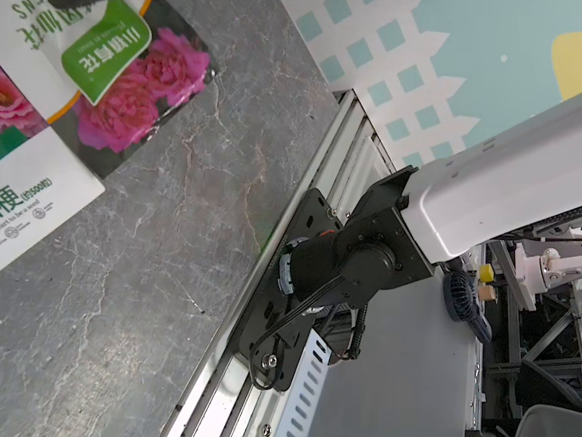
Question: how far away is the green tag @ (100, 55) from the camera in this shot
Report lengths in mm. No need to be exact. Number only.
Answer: 246

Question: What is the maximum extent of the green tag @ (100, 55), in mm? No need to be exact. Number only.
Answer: 58

